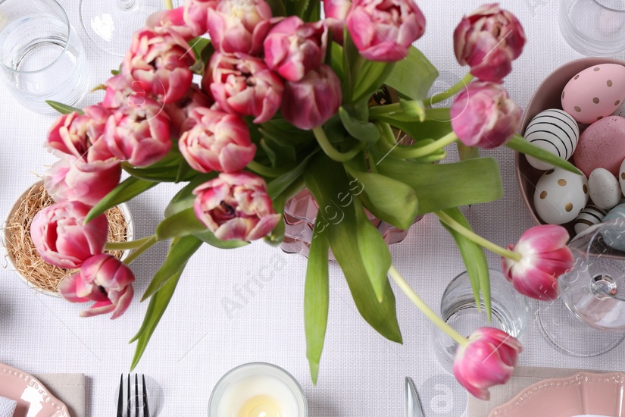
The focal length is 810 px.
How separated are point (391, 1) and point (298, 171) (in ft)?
0.51

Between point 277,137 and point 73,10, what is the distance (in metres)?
0.43

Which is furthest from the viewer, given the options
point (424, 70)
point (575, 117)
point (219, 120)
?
point (575, 117)

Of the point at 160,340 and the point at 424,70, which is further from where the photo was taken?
the point at 160,340

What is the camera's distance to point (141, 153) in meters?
0.45

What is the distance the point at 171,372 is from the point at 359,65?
1.35ft

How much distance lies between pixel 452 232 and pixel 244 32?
22cm

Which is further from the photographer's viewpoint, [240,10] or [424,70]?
[424,70]

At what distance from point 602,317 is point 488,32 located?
0.36 m

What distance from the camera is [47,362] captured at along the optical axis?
81 cm

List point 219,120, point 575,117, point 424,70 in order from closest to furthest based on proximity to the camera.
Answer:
1. point 219,120
2. point 424,70
3. point 575,117

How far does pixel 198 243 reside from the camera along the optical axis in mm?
601

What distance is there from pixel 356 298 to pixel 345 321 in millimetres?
255

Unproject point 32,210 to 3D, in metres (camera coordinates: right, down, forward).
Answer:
(-0.28, 0.00, 0.80)

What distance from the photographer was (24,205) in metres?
0.80

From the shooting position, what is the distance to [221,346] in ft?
2.68

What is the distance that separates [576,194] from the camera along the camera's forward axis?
73 cm

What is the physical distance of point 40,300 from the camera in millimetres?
820

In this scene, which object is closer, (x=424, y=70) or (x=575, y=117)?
(x=424, y=70)

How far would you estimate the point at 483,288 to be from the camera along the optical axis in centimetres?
58

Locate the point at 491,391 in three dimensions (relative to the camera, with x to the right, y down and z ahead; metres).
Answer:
(0.18, 0.18, 0.80)

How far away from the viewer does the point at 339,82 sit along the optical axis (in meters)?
0.50

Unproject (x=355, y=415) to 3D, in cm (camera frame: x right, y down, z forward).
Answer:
(4, 21, 80)
